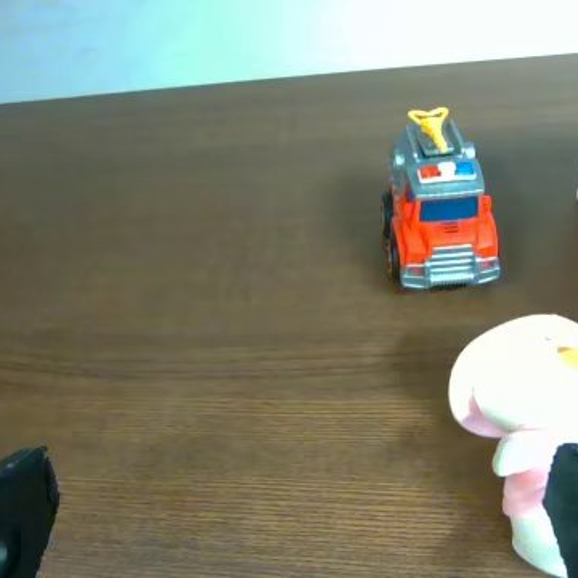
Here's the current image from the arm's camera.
Input: Sideways, where's the white duck toy at (x=525, y=378) compared to the fingertips, in inches? Format: JSON Positive means right.
Output: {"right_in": 3.6}
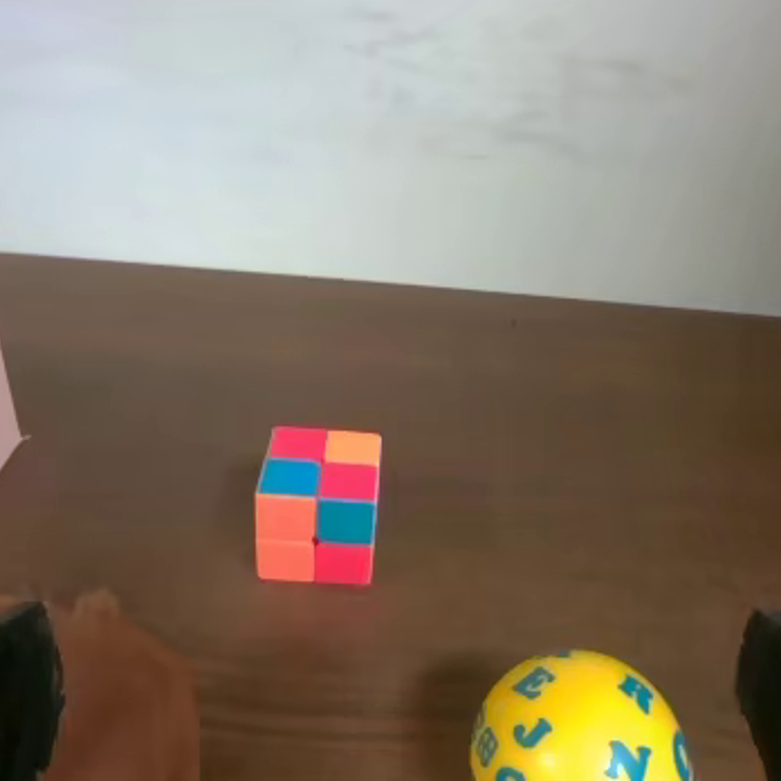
Input: Sideways, where's the colour cube at (x=317, y=488) compared to the fingertips, in inches? Format: JSON Positive means right.
Output: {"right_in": -1.6}
